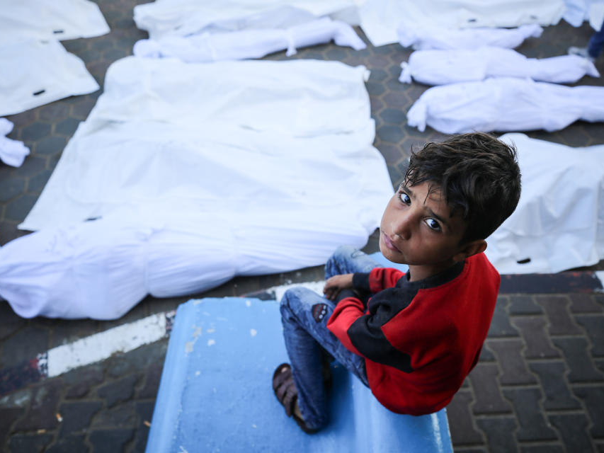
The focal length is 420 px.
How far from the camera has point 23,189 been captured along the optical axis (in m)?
3.45

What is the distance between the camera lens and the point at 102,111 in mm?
3535

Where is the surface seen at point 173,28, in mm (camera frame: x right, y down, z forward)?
(-1445, -2226, 4732)

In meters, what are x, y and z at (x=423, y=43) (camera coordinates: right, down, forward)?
(1.39, -2.10, 4.75)

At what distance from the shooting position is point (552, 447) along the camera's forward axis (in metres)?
2.10

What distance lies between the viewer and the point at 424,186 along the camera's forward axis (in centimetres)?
108

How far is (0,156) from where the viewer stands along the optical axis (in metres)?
3.58

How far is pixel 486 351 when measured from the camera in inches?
96.5

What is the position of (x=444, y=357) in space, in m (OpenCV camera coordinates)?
(0.38, 0.35, 1.11)

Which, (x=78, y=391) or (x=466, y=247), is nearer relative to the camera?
(x=466, y=247)

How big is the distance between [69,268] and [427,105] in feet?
10.3

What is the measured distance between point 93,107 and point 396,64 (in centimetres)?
326

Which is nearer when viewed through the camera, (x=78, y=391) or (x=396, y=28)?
(x=78, y=391)

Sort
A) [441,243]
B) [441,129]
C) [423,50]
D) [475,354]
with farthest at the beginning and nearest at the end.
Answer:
[423,50], [441,129], [475,354], [441,243]

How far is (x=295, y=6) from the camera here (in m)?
4.75

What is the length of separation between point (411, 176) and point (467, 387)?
1.68 meters

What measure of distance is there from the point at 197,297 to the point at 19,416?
3.66 ft

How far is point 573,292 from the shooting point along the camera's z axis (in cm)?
274

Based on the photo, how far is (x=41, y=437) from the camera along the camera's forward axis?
2.21 metres

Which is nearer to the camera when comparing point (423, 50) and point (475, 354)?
point (475, 354)

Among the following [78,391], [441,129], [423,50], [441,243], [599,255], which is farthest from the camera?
[423,50]

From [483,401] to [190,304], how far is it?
168 cm

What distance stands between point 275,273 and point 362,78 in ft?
7.20
